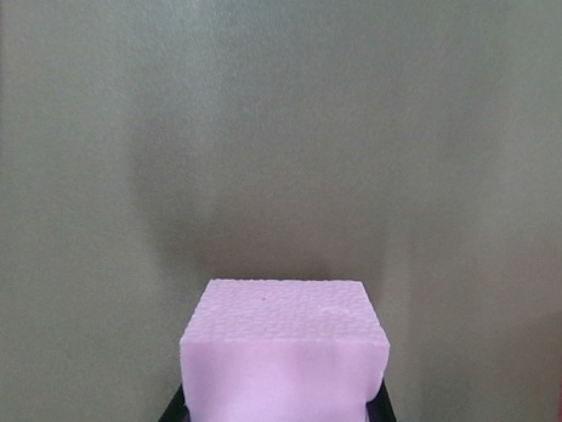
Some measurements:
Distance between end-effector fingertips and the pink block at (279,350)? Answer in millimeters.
43 mm
